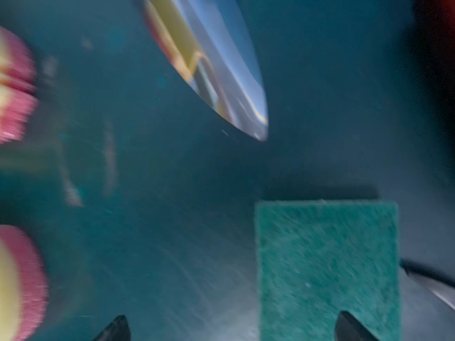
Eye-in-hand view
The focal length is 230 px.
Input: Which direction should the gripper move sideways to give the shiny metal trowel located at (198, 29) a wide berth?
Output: right
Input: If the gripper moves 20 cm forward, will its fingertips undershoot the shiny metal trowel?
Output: no
